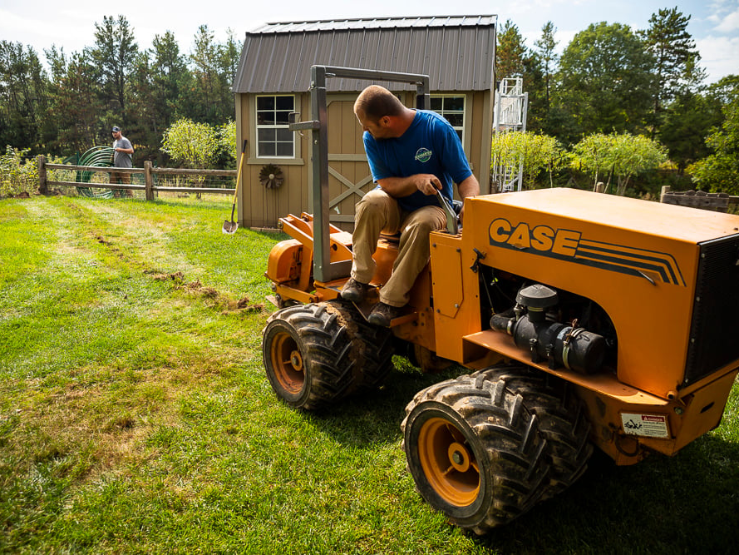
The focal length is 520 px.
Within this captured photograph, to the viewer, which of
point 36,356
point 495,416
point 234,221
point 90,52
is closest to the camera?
point 495,416

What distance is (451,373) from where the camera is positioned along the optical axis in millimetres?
4349

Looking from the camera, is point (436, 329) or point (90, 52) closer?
point (436, 329)

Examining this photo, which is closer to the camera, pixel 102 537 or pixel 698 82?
pixel 102 537

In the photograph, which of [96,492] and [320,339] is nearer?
[96,492]

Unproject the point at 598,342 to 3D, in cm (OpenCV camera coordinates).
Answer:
(96, 27, 221)

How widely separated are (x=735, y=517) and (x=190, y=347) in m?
4.20

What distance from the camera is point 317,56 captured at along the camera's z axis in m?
10.9

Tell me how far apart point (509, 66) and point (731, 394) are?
145 feet

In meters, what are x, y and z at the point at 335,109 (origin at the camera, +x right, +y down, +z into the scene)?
(-0.69, -3.38, 10.53)

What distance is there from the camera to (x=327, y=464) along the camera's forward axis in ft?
10.2

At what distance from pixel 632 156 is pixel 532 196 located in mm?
23766

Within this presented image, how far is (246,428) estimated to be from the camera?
3.51m

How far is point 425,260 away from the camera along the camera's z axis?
320cm

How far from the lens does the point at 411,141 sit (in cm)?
332

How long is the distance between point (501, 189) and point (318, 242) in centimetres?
1777

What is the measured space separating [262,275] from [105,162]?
12.9m

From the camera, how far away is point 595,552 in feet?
8.00

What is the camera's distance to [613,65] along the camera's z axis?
146 ft

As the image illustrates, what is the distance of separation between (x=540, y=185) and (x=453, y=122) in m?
25.3

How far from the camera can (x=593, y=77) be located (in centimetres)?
4540

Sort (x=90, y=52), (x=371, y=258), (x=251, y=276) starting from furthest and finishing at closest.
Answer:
1. (x=90, y=52)
2. (x=251, y=276)
3. (x=371, y=258)

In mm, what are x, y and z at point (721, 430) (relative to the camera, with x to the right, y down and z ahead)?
(2271, 986, 3422)
